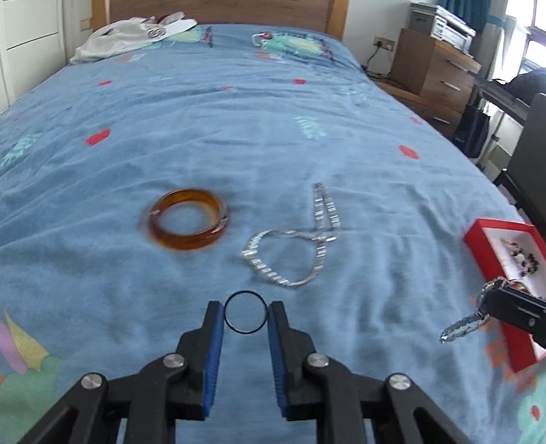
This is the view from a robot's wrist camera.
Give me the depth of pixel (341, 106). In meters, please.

Roughly 0.592 meters.

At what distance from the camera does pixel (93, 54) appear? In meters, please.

Roughly 0.847 meters.

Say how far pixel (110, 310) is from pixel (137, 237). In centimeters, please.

Roughly 7.4 centimeters.

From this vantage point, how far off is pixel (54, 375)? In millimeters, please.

Roughly 126 millimeters.

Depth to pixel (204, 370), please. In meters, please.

Roughly 0.072 meters.

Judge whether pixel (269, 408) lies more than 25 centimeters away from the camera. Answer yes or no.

No.

